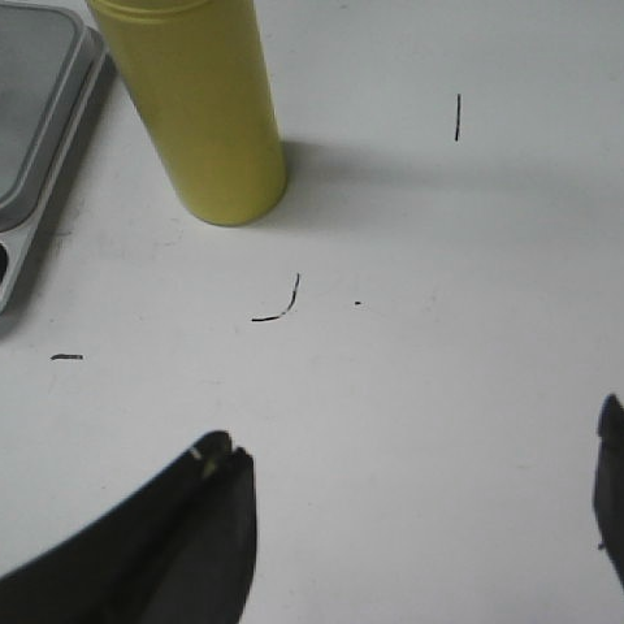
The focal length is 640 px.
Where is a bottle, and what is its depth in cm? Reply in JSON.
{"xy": [187, 57], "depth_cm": 25.4}
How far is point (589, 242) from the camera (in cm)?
37.1
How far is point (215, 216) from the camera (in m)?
0.353
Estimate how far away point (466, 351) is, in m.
0.338
